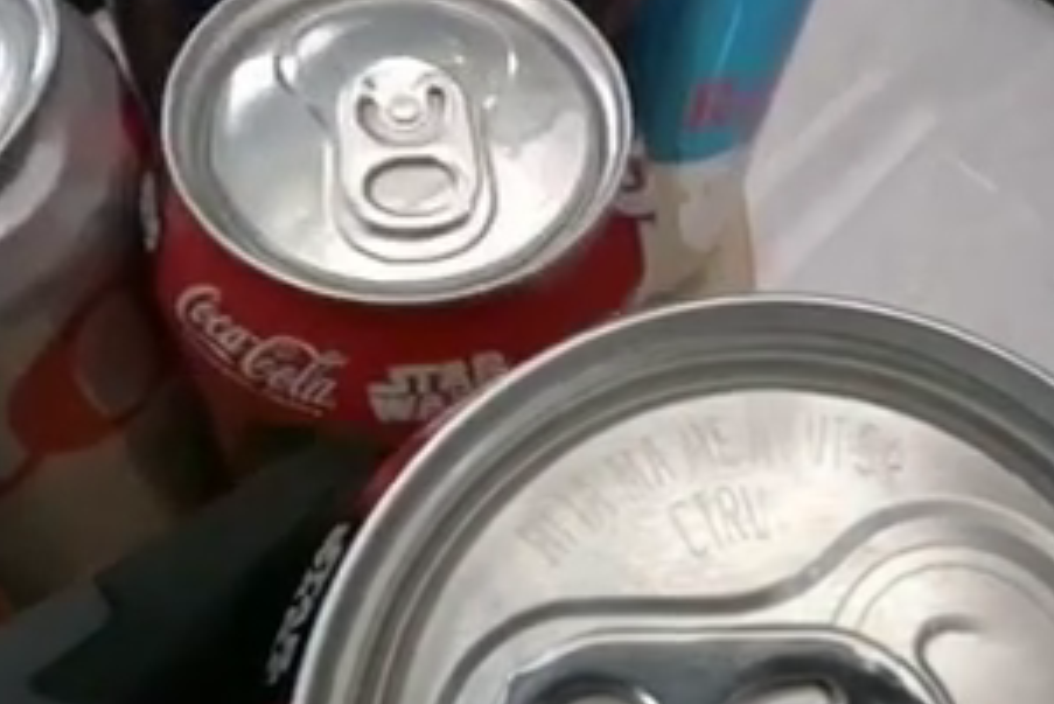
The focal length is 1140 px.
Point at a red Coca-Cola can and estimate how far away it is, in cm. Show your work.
Pixel: (397, 243)
Opposite edges: (151, 233), (624, 152)
Apparent size = sqrt((624 - 151)**2 + (233 - 152)**2) = 480 px
True size ~ 5.4 cm
Depth = focal length * true size / apparent size = 1140 * 5.4 / 480 = 12.8 cm
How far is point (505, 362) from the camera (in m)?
0.121
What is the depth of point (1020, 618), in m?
0.072
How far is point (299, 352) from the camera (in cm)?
11.9
